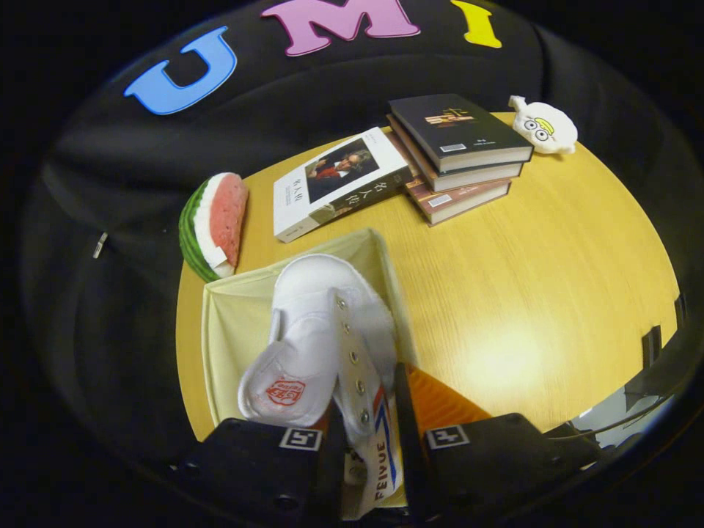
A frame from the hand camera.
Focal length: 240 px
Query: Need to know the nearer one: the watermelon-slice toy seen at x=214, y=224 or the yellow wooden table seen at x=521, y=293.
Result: That would be the yellow wooden table.
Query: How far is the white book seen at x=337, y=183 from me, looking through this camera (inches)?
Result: Its depth is about 15.2 inches.
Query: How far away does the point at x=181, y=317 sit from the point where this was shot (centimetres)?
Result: Somewhere near 52.4 centimetres.
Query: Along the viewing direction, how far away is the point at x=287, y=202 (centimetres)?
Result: About 43.0 centimetres.
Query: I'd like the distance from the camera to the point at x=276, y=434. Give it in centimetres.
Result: 6.1 centimetres, roughly.
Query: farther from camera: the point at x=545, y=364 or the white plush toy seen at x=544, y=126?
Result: Probably the white plush toy seen at x=544, y=126.
